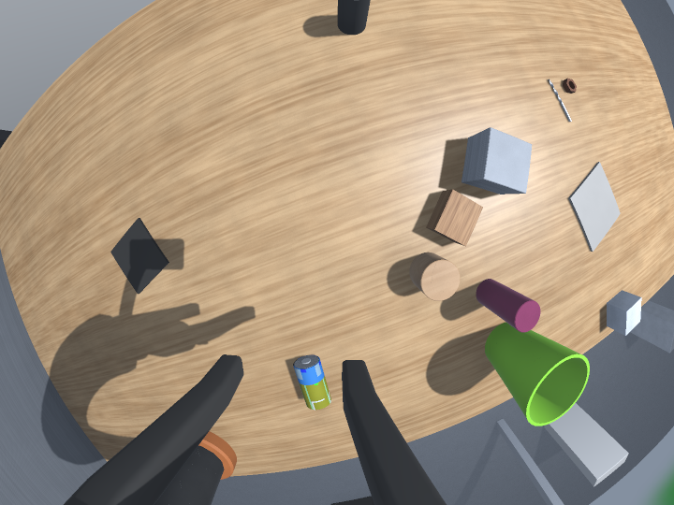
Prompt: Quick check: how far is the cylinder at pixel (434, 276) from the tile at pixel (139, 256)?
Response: 11.1 in

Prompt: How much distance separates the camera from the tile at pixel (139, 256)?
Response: 9.8 in

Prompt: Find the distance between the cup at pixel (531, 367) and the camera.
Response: 7.2 in

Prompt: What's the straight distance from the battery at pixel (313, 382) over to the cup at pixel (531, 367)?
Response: 7.5 in

